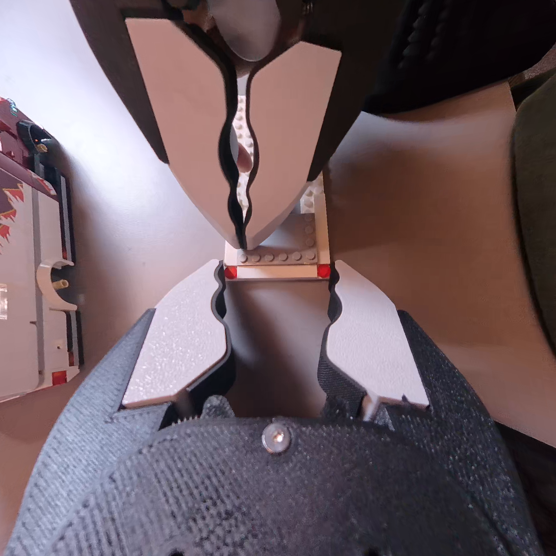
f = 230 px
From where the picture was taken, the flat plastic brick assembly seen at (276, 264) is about 14cm away.
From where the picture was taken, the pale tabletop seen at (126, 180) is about 17cm away.
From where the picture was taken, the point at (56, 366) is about 12cm away.
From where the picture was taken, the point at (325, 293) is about 14cm away.
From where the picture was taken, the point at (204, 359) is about 7cm away.
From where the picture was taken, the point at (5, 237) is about 11cm away.
